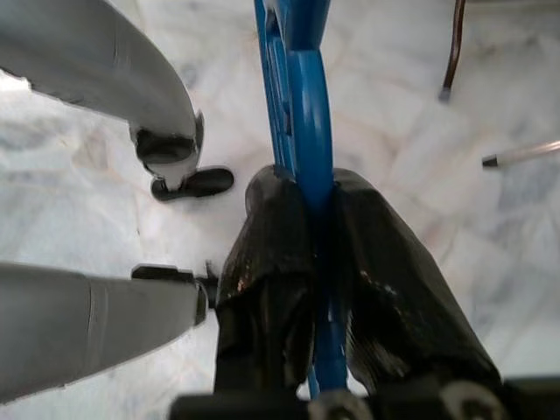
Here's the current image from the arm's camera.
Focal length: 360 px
[INFO] the blue bar located at (301, 79) vs the spot at pixel (473, 108) farther: spot at pixel (473, 108)
[INFO] camera proximity the spot at pixel (291, 112) vs the spot at pixel (77, 135): spot at pixel (291, 112)
[INFO] camera-to-spot at pixel (545, 211) distance (centimeters): 80.4
